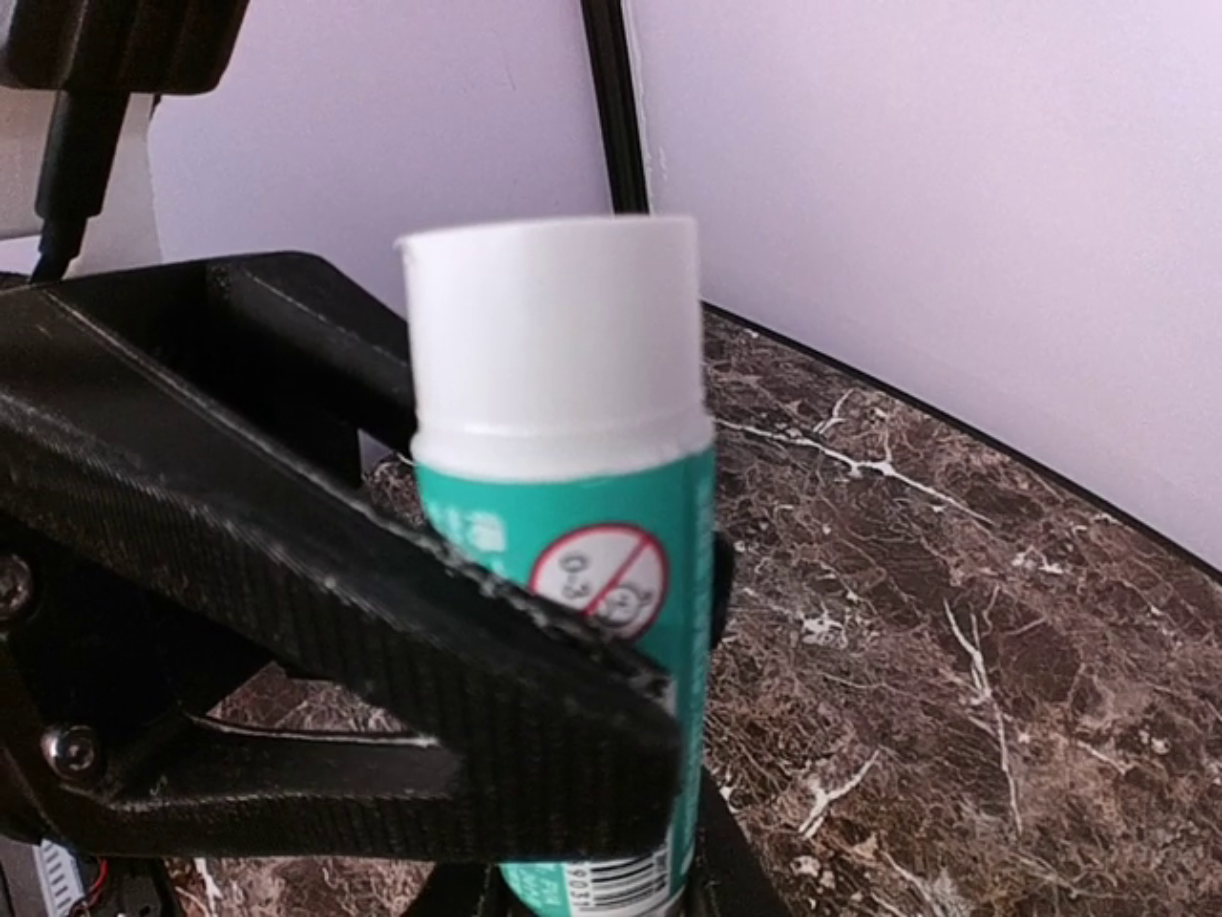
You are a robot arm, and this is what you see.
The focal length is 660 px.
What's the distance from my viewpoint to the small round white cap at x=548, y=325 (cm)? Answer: ~4.0 centimetres
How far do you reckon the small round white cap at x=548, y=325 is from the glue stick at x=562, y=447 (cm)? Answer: ~0.8 centimetres
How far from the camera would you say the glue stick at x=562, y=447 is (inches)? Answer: ~1.6 inches
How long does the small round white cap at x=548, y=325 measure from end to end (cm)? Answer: ~2.0 centimetres
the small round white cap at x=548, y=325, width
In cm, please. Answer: ~1.3 centimetres
